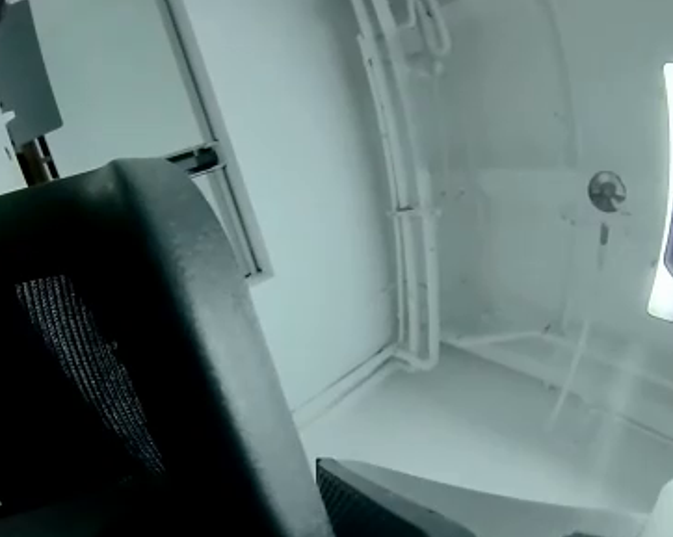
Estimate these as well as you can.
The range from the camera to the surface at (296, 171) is 67.2 in.
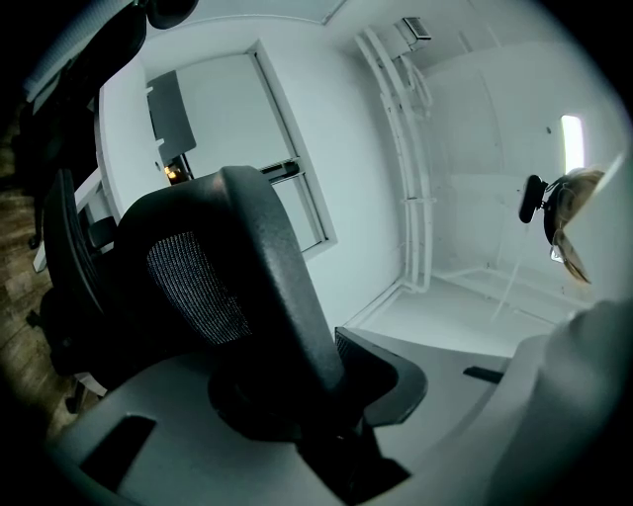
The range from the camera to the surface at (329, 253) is 54.5 in.
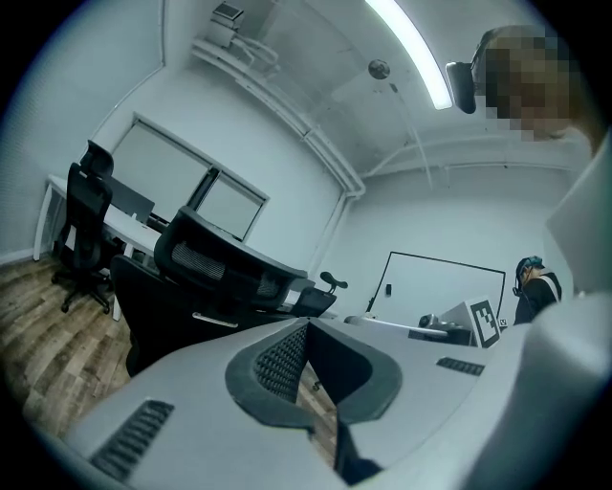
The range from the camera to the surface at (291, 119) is 60.1 in.
